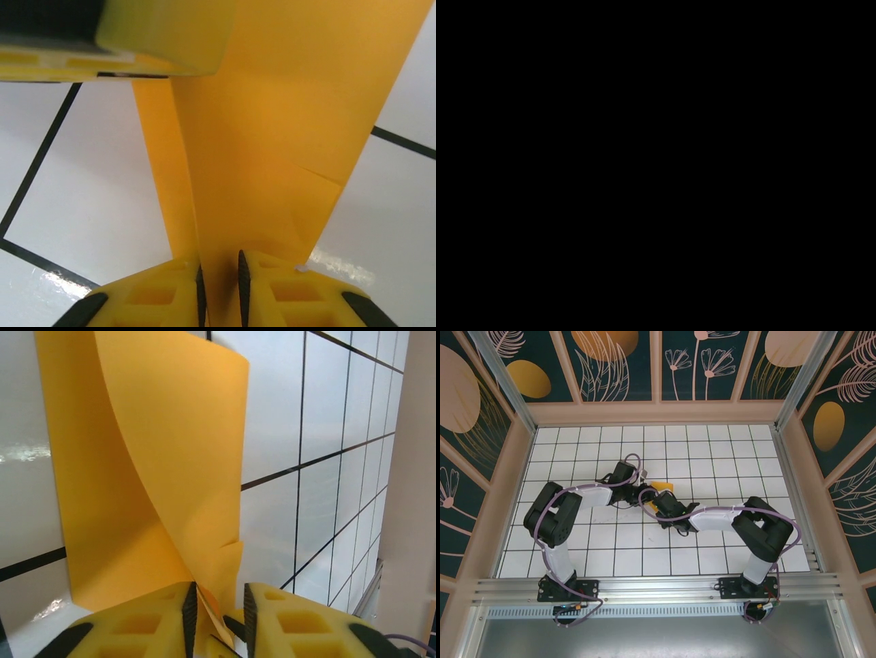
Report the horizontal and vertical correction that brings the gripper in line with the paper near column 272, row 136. 1.9 cm right, then 3.6 cm up
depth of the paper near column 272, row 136 10.4 cm
